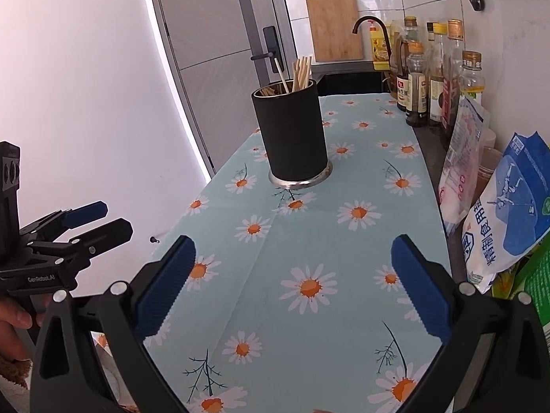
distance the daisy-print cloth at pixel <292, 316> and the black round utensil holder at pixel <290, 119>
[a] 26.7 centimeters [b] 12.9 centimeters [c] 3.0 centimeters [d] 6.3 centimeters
[a]

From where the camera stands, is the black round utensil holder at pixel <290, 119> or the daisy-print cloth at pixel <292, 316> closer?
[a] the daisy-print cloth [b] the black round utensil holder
[a]

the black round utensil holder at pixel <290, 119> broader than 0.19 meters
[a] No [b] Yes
[a]

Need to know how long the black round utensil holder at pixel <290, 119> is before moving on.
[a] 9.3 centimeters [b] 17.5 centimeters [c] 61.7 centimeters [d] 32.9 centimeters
[b]

